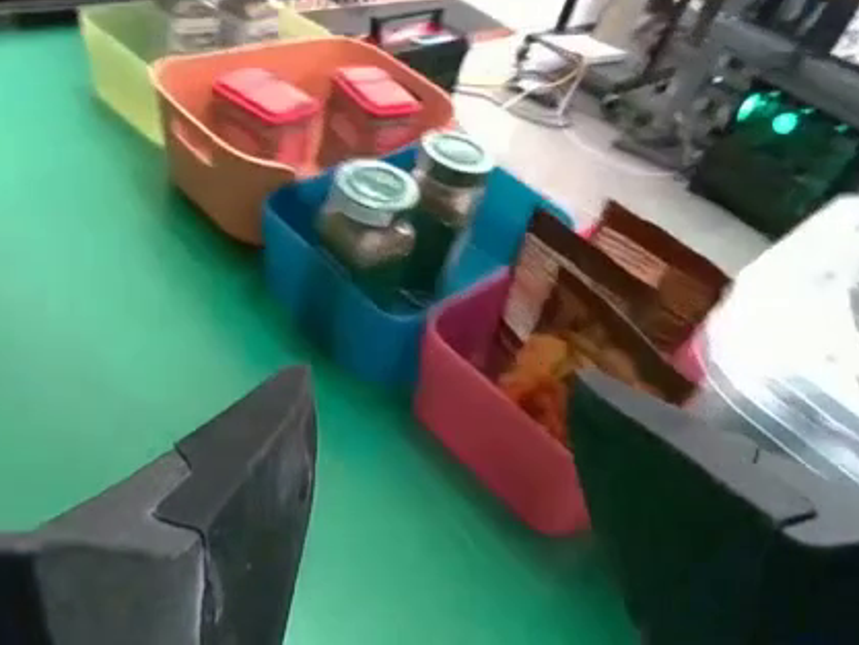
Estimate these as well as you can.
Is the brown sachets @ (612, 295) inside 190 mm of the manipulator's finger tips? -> nope
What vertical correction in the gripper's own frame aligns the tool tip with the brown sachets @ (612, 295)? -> 67 mm down
